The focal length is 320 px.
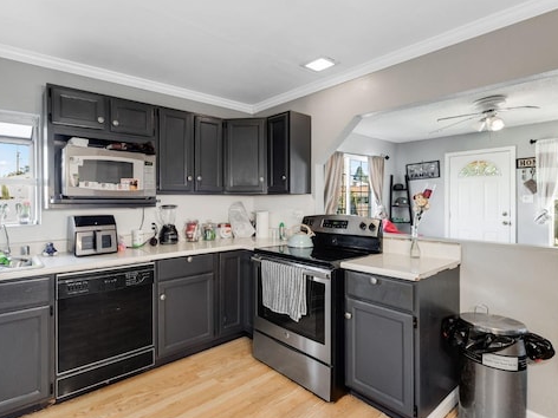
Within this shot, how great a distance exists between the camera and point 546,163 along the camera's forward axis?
5147mm

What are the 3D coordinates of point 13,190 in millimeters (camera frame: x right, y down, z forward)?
(-2164, -149, 2381)

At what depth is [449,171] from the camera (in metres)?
6.05

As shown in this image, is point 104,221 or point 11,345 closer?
point 11,345

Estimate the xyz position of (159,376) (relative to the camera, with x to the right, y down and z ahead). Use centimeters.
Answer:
(-95, 131, 239)

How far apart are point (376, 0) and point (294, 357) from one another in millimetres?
2420

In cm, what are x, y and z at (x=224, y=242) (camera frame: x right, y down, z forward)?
(-57, 34, 317)

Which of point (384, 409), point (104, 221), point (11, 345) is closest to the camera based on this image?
point (11, 345)

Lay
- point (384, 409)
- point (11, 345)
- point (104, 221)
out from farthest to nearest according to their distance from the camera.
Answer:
point (104, 221)
point (384, 409)
point (11, 345)

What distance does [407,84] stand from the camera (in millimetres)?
2548

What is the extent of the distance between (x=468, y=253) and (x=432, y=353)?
749 millimetres

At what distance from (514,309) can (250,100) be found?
3083mm

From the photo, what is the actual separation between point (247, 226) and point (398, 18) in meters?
2.37

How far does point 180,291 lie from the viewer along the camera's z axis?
258cm

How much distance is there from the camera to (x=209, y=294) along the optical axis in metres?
2.78

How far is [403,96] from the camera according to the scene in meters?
2.56

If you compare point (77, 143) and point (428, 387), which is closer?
point (428, 387)

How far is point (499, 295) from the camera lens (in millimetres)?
2216

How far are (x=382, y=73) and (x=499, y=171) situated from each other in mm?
3994

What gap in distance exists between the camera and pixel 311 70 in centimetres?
286

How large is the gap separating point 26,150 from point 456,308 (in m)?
3.56

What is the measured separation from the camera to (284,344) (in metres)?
2.49

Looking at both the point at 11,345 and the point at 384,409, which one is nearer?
the point at 11,345
